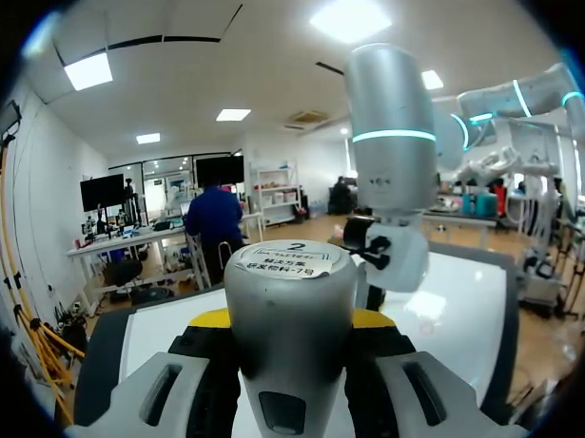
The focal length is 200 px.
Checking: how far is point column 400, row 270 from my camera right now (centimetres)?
19.1
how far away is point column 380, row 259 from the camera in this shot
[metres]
0.196
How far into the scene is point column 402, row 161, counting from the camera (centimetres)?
16.3
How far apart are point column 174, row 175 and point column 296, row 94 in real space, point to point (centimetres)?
411.6
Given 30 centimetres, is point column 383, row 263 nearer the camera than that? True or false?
True
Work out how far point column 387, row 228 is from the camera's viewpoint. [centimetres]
19.8
